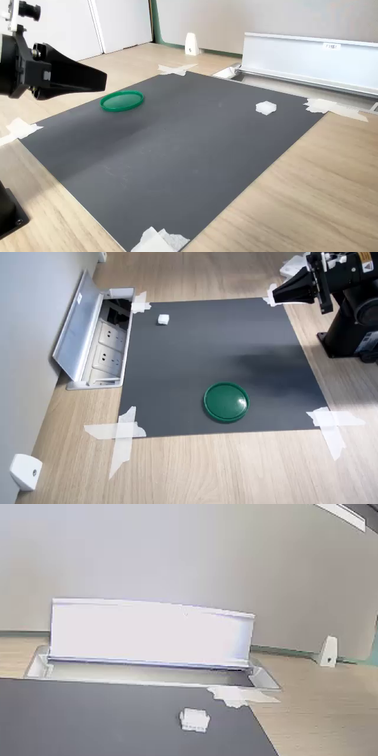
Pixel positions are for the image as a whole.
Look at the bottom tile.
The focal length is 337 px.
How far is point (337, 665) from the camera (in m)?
0.591
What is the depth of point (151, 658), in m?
0.504
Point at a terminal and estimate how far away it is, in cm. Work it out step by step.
Pixel: (194, 720)
Edges: (180, 720), (209, 720)
Apparent span = 209 - 180 = 29 px
Actual span ≈ 3.1 cm
Depth = focal length * actual span / apparent span = 337 * 3.1 / 29 = 36.0 cm
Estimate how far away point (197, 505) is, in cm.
42.2
